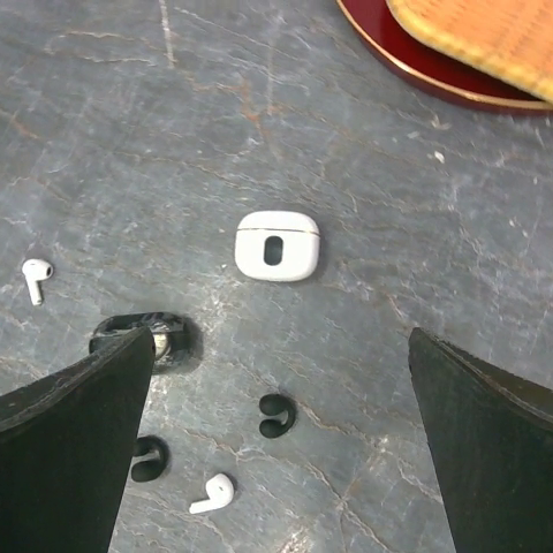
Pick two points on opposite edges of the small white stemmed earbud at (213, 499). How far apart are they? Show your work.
True size ≈ 2.6 cm
Edge pixels: (205, 512), (228, 479)
Size in the image = sqrt((228 - 205)^2 + (512 - 479)^2) = 40 px
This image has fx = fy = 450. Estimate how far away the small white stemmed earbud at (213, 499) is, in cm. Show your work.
Distance from the camera = focal length * true size / size in the image = 450 * 2.6 / 40 = 29.2 cm
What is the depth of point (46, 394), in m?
0.091
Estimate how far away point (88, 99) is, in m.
0.347
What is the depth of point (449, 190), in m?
0.297
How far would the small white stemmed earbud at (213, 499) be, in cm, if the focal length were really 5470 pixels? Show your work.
Distance from the camera = focal length * true size / size in the image = 5470 * 2.6 / 40 = 355.6 cm
